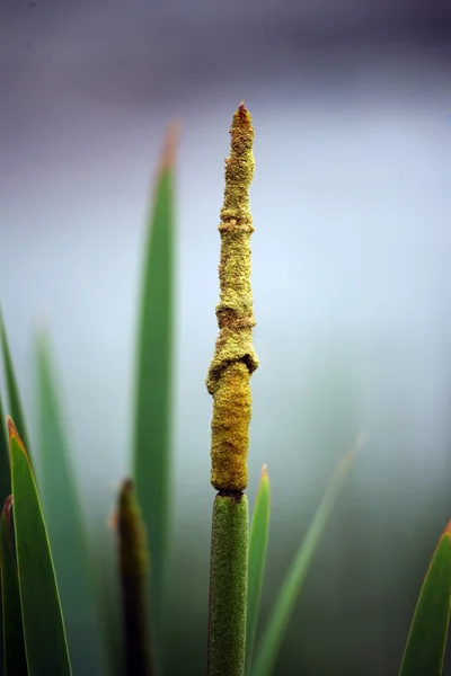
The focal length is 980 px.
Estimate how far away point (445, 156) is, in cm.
45.5
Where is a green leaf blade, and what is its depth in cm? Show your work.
Position in the image: (155, 381)
Edge pixels: (155, 638), (173, 129)
Span in pixels = √((173 − 155)² + (638 − 129)²) = 509 px
Actual span ≈ 19.0 cm
Depth = focal length × actual span / span in pixels = 980 × 19.0 / 509 = 36.6 cm
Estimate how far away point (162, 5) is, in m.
0.445
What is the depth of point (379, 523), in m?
0.472
